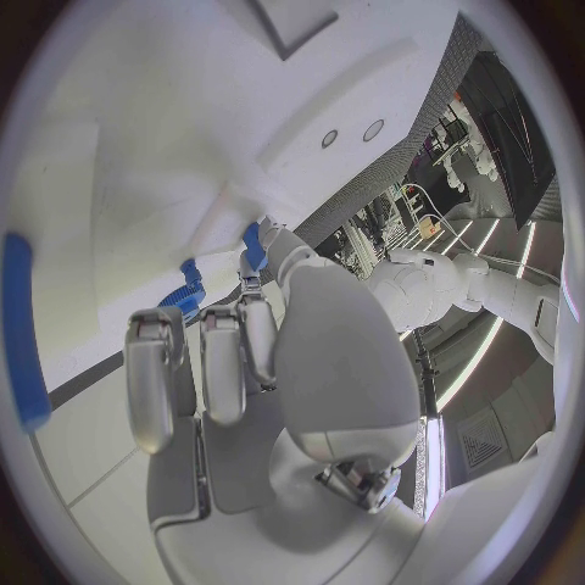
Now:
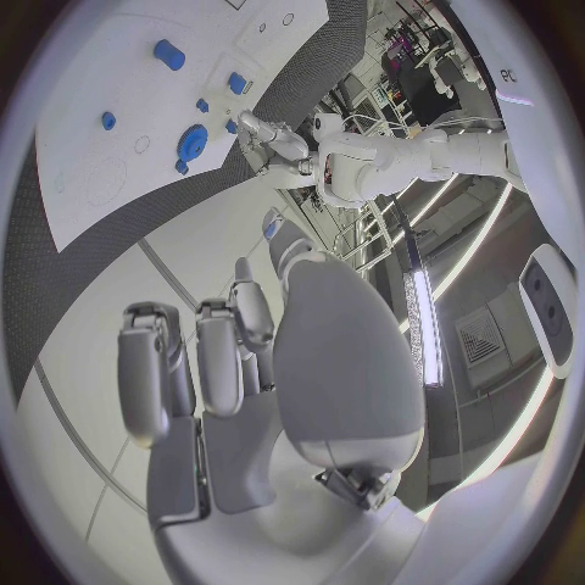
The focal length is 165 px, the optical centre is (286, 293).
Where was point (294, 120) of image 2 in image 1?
[322, 236]
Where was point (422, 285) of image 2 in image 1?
[434, 435]
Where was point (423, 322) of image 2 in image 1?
[430, 474]
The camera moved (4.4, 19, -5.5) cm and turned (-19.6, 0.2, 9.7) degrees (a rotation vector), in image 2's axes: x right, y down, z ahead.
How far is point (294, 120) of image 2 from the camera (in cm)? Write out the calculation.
In image 1: (322, 236)
Lens distortion: too large to triangulate
Depth ≈ 48.0 cm
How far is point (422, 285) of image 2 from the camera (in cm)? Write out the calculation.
In image 1: (434, 435)
Lens distortion: too large to triangulate
Depth ≈ 50.7 cm
